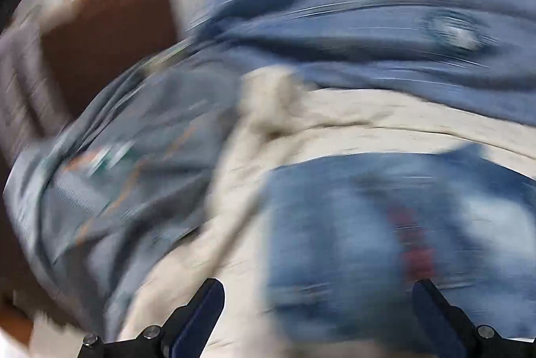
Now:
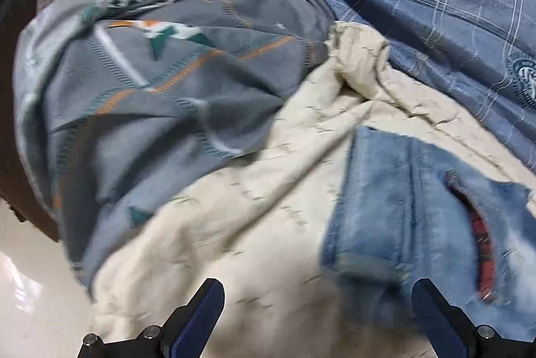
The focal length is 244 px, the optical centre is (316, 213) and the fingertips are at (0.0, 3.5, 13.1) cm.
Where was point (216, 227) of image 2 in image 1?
[177, 294]
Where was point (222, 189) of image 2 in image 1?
[175, 265]
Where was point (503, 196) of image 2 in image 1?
[449, 165]
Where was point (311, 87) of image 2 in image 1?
[230, 151]
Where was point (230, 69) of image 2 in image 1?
[161, 167]
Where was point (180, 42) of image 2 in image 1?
[119, 161]
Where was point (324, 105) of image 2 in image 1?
[247, 161]
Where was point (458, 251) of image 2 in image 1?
[379, 252]
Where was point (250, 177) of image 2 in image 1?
[196, 248]
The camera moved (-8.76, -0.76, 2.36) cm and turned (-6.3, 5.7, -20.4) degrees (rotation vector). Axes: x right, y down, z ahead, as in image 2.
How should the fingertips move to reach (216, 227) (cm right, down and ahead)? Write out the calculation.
In image 1: (177, 294)
Lens distortion: too large to triangulate
Depth ≈ 14.3 cm
Right of the camera ≈ -6.2 cm
Down from the camera ≈ 0.9 cm
Offset = (right, down, depth) - fingertips = (-6.2, 0.9, 14.3) - (0.0, 3.5, 13.1) = (-6.2, -2.6, 1.2) cm
Between the fingers? no
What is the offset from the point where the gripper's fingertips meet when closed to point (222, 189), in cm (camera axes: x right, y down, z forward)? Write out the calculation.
In image 1: (175, 265)
Lens distortion: too large to triangulate
Depth ≈ 15.3 cm
Right of the camera ≈ -6.2 cm
Down from the camera ≈ -1.6 cm
Offset = (right, down, depth) - fingertips = (-6.2, -1.6, 15.3) - (0.0, 3.5, 13.1) = (-6.2, -5.1, 2.2) cm
Between the fingers? no
